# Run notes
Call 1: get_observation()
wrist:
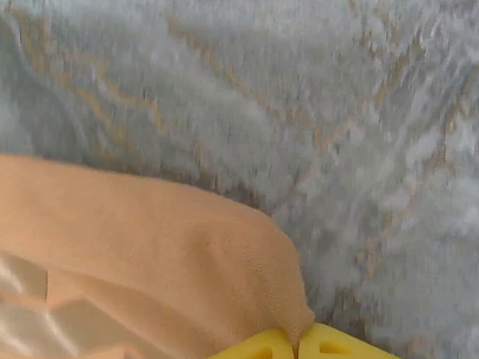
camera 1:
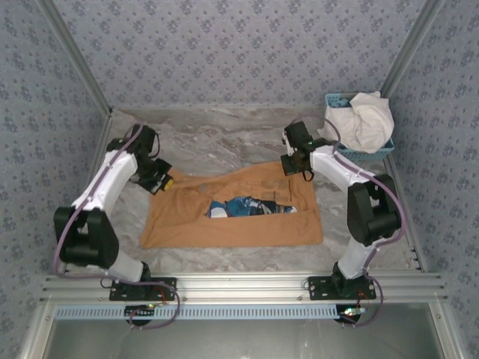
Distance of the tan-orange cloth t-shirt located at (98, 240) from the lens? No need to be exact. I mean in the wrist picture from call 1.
6 inches
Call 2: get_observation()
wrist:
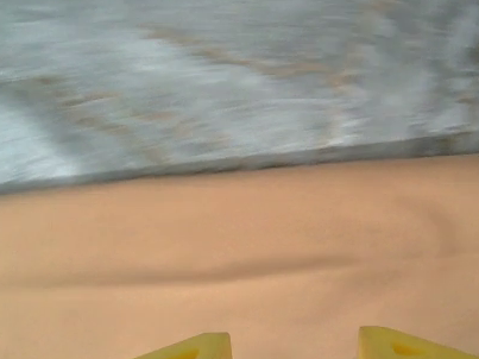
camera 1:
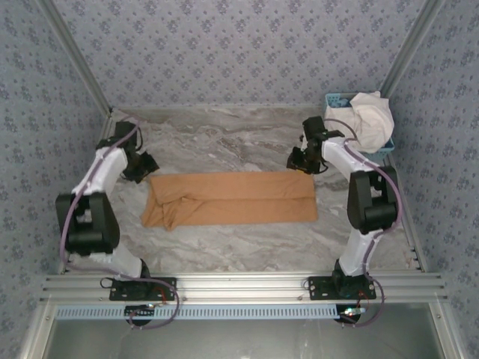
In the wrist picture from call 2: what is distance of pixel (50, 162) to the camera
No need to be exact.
8 inches
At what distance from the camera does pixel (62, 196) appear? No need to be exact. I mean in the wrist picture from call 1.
6 inches
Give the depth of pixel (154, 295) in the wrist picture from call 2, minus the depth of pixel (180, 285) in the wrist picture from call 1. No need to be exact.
2 inches
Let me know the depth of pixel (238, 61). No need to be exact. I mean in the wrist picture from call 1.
7 inches
